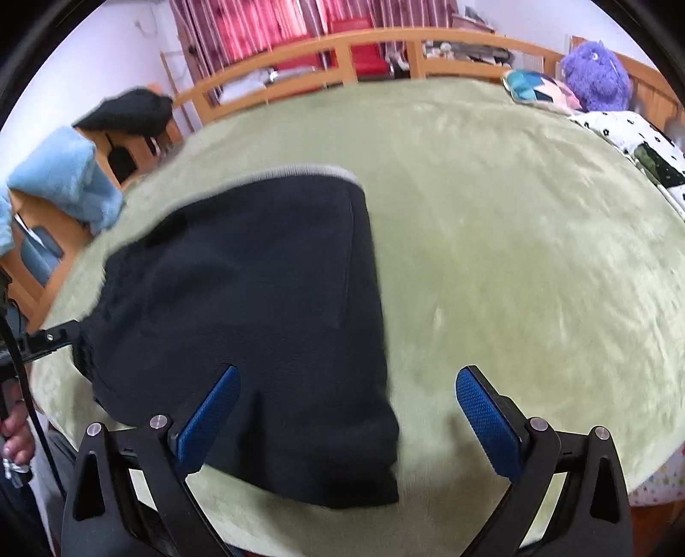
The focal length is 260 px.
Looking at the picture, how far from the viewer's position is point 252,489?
0.135 metres

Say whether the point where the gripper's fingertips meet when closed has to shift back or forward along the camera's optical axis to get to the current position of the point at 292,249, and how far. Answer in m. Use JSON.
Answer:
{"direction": "forward", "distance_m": 0.056}

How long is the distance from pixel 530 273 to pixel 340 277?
0.562ft

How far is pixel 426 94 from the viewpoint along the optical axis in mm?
618

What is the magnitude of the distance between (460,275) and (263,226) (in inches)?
6.64

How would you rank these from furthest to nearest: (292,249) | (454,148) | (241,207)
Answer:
1. (454,148)
2. (241,207)
3. (292,249)

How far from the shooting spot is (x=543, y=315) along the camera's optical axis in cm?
17.0

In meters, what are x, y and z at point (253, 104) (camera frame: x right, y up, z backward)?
(-0.396, 0.786, -0.851)

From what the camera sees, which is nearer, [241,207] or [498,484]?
[498,484]

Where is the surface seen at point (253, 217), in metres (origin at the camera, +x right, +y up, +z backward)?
(-0.081, 0.064, -0.211)

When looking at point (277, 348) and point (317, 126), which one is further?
point (317, 126)

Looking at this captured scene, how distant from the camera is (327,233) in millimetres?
190

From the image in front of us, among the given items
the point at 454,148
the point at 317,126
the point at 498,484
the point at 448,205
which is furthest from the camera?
the point at 317,126

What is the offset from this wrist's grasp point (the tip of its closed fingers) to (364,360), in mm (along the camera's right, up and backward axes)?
(8, 1, -4)

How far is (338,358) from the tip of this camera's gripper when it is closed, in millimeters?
7

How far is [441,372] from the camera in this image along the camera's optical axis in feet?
0.541

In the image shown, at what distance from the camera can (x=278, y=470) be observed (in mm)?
103

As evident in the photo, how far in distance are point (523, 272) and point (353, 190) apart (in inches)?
6.79

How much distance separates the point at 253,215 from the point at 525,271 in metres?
0.247

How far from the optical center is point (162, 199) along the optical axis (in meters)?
0.506

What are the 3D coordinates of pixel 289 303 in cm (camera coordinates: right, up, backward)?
(-3.5, -0.7, -15.4)

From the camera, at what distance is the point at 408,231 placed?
0.255 metres

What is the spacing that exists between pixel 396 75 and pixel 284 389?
74.96 inches

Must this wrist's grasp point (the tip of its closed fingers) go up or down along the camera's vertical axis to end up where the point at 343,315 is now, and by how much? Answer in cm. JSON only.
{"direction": "up", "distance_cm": 2.3}

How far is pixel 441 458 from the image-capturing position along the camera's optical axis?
13.0 cm

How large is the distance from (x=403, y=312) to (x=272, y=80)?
2041 mm

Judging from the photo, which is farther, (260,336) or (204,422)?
(260,336)
